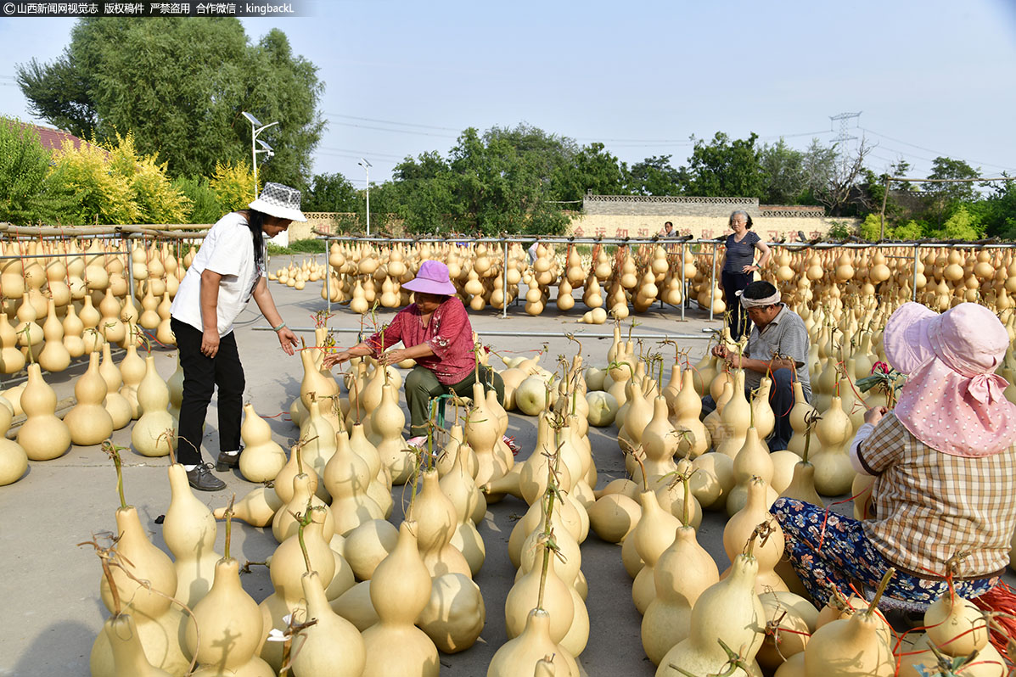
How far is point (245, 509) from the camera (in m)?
3.568
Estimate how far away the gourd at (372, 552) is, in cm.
278.9
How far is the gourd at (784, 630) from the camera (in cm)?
225.9
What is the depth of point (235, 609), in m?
1.975
